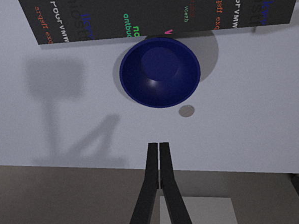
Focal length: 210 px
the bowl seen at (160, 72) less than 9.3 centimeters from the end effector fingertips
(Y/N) N
